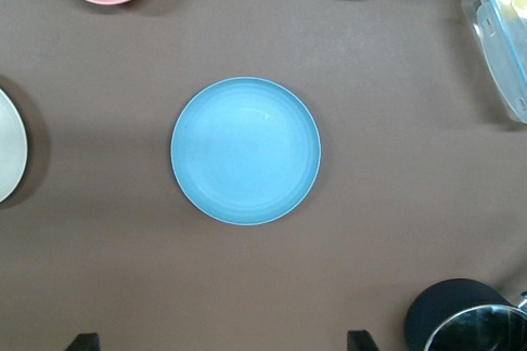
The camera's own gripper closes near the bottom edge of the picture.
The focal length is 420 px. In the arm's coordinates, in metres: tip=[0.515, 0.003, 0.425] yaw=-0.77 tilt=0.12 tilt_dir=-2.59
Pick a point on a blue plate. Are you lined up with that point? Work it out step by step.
Blue plate: at (246, 140)
Spot straight below the gripper: (250, 159)
Gap right in the image ≈ -0.005 m
Gap up in the image ≈ 0.026 m
Image right, in the arm's axes = (cos(yaw), sin(yaw)) = (cos(-0.77), sin(-0.77)) = (0.718, -0.696)
Image up, in the arm's axes = (-sin(yaw), cos(yaw)) = (0.696, 0.718)
Move = gap right × image right + gap up × image up = -0.005 × (0.718, -0.696) + 0.026 × (0.696, 0.718) = (0.015, 0.022) m
Goal = tip + move = (0.515, 0.003) + (0.015, 0.022) = (0.530, 0.025) m
Distance to move = √(0.015² + 0.022²) = 0.027 m
Lined up (within 0.02 m)? 0.027 ≥ 0.02, so no
